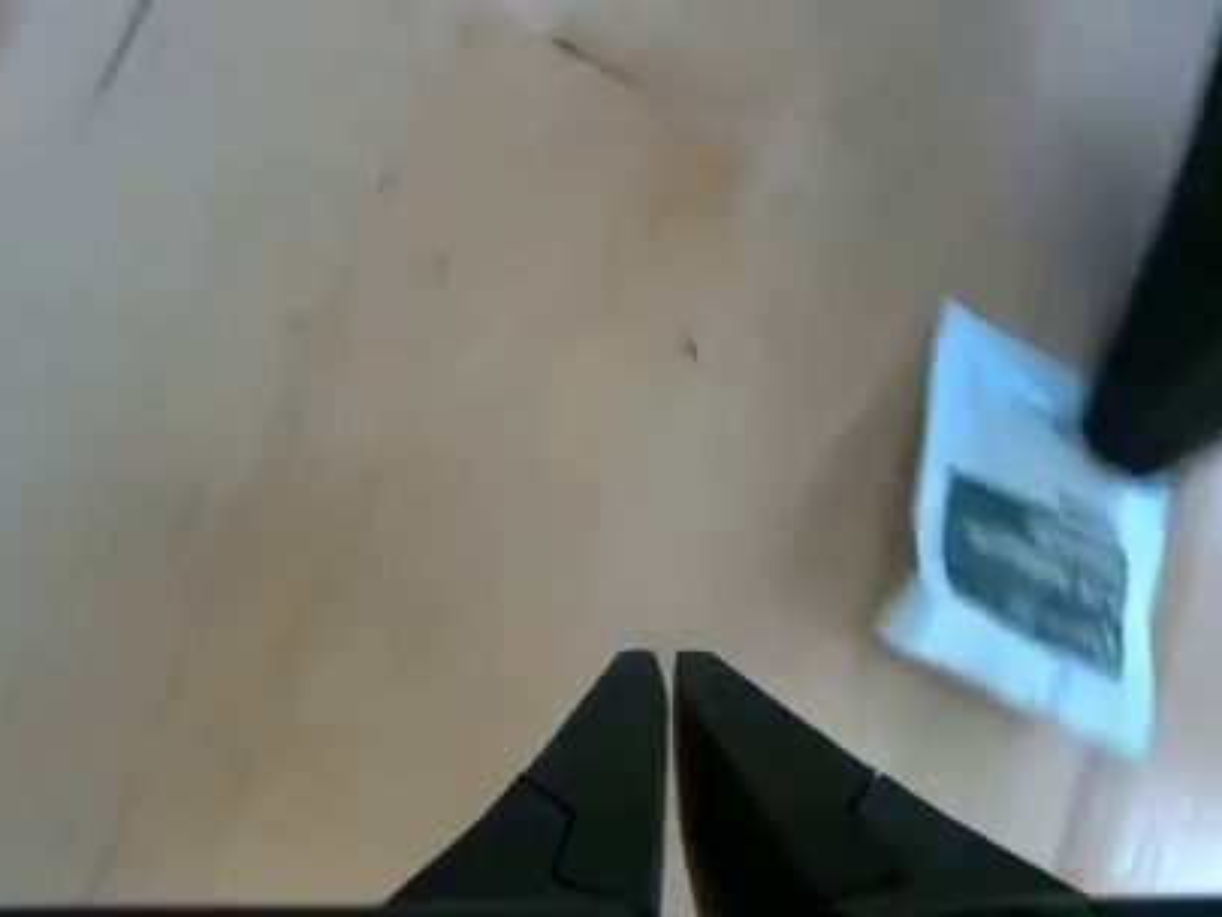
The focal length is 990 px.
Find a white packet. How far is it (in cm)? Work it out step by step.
Pixel: (1018, 607)
Endpoints: (1010, 704), (1075, 373)
Size in pixels = √((1075 − 1010)² + (704 − 373)²) = 337 px
Real size ≈ 5.4 cm
Distance from the camera = focal length × real size / size in pixels = 990 × 5.4 / 337 = 15.9 cm
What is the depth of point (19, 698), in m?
0.111
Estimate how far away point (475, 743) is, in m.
0.127
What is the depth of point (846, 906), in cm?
5.7
